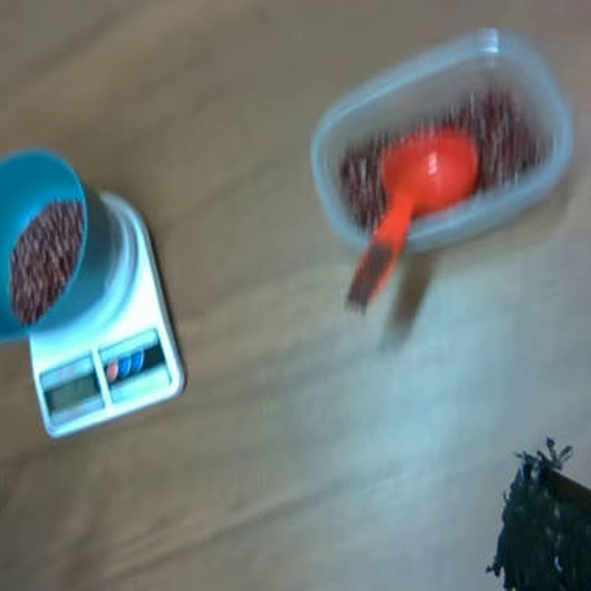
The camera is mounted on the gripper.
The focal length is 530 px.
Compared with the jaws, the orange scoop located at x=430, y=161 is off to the right.
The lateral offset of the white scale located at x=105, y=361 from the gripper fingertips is five inches to the left.
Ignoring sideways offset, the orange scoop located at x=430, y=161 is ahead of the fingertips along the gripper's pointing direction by twelve inches.
